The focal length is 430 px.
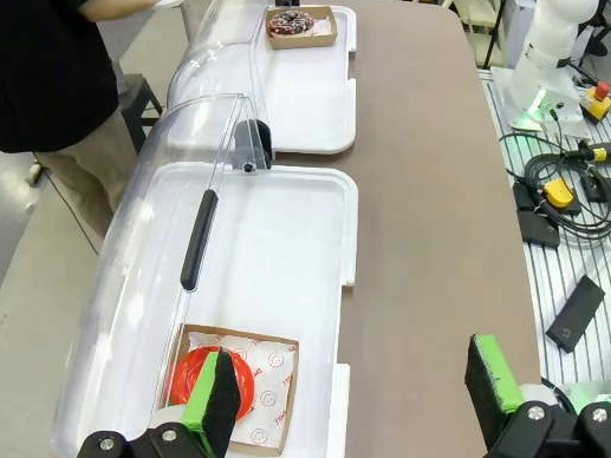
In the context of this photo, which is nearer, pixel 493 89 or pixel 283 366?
pixel 283 366

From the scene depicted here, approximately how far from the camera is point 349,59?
793mm

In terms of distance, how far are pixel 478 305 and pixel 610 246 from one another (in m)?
0.46

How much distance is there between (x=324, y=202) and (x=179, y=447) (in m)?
0.52

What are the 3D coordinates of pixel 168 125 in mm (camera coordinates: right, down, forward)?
(-168, -126, 498)

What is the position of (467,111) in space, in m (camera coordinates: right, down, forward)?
(0.291, -0.212, 0.716)

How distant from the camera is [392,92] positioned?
0.74 metres

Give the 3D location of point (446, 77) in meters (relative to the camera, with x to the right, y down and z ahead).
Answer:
(0.274, -0.296, 0.771)

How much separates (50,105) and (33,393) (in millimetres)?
1111

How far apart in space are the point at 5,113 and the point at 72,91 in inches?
6.37

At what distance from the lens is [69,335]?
1.40m

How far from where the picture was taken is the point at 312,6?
2.834 ft

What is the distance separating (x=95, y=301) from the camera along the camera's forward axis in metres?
0.43

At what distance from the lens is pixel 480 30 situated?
2.01 metres

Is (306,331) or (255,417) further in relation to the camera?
(306,331)

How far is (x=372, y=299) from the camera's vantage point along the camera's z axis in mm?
528

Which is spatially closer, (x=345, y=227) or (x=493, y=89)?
(x=345, y=227)

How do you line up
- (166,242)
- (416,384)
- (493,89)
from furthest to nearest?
(493,89) → (416,384) → (166,242)

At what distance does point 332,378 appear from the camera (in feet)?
1.48

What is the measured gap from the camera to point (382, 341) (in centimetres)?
49.8

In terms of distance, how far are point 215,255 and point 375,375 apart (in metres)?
0.26

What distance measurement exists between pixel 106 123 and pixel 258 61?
416 millimetres

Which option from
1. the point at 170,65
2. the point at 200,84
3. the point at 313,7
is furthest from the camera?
the point at 170,65
